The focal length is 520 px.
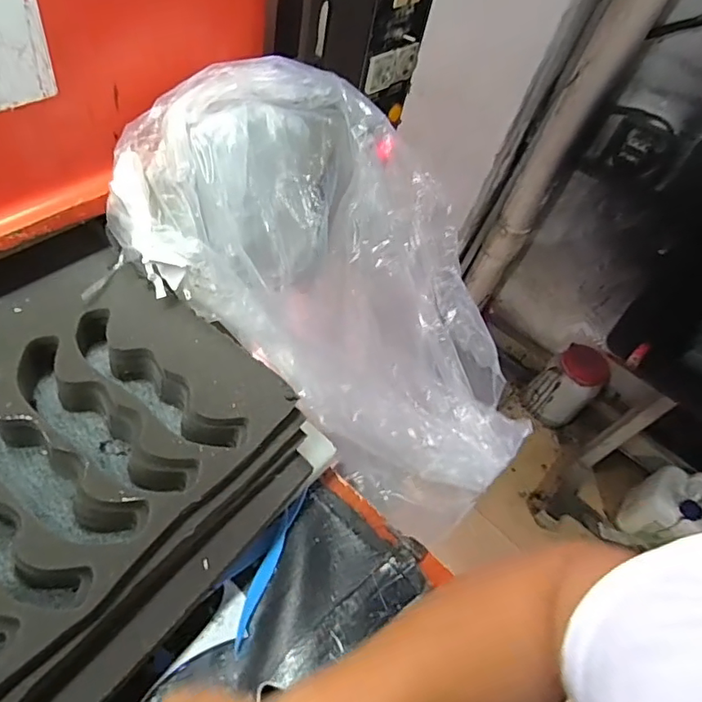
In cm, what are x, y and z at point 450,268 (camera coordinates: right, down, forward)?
(12.3, -10.7, 66.5)

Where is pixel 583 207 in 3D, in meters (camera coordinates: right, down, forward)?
(0.687, -0.432, 1.590)

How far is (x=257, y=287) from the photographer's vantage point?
54.0 centimetres

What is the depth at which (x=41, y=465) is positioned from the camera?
18.77 inches

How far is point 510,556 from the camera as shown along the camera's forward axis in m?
1.703

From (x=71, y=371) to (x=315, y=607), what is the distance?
310mm

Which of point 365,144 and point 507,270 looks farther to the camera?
point 507,270

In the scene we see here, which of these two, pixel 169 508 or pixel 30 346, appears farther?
pixel 30 346

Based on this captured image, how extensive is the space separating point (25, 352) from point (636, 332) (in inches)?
45.37

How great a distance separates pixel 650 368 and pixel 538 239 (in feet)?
2.340

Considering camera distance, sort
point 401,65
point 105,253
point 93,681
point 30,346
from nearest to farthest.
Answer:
point 93,681 → point 30,346 → point 105,253 → point 401,65

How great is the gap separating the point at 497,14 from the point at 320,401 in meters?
1.185

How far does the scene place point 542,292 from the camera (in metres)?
1.876

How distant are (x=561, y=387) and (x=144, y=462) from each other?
1632 millimetres

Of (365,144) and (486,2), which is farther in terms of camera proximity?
(486,2)

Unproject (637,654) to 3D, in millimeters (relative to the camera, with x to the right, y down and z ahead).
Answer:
(135, 143, 277)

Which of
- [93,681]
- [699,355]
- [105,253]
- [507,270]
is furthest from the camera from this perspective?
[507,270]

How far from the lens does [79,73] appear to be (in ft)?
1.475

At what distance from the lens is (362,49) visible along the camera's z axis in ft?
2.075

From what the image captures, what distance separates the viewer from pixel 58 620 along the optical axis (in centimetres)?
36.5

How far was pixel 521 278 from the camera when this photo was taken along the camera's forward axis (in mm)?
1901

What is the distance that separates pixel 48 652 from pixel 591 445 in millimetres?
1710

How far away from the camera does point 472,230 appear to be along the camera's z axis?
5.691ft
